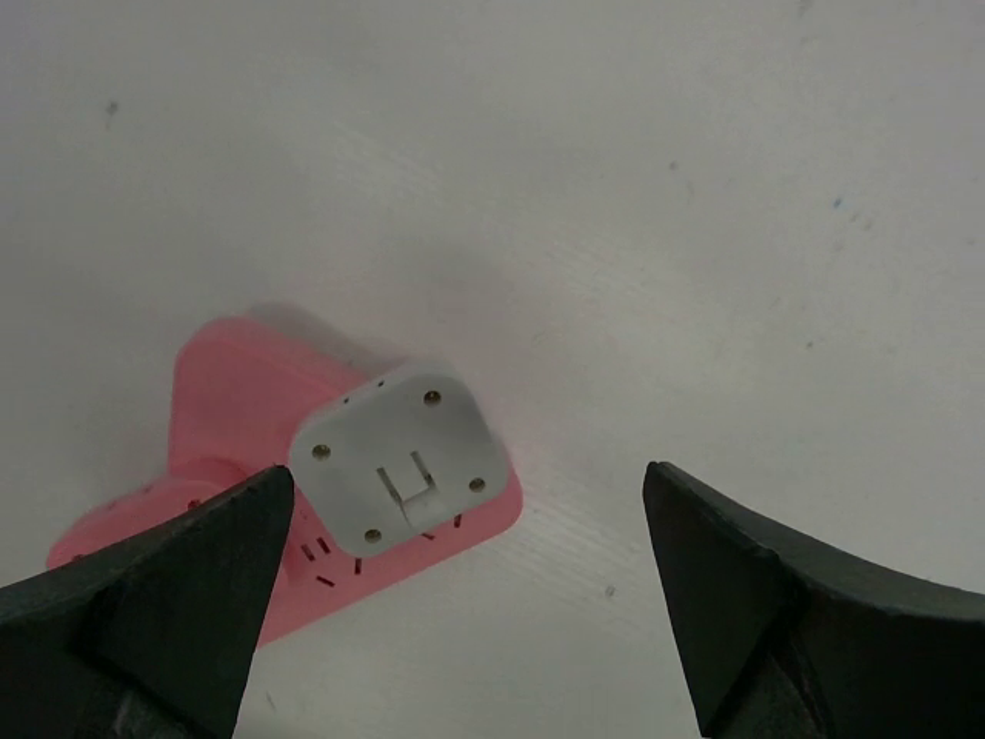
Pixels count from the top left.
Edge to edge, the white plug located at (402, 454) spans 0.063 m.
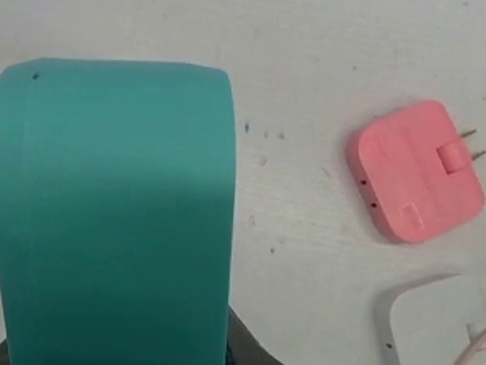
Edge to edge, the small pink adapter located at (411, 163) spans 0.060 m.
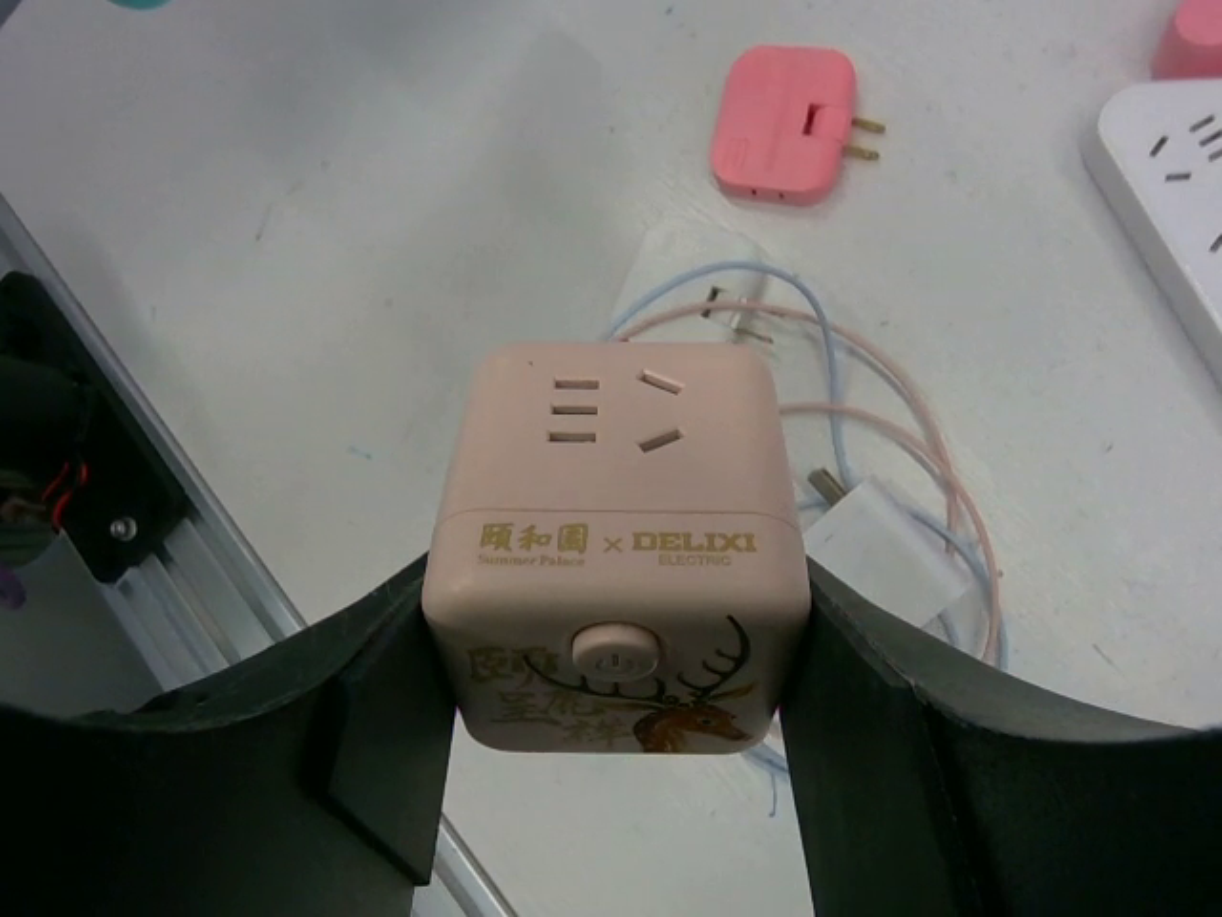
Edge to edge, the beige cube plug located at (617, 591) spans 0.053 m.
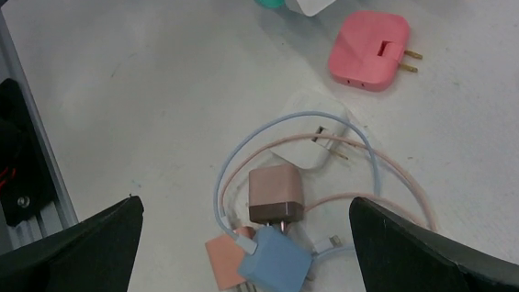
Edge to edge, the plug located at (279, 264) spans 0.043 m.
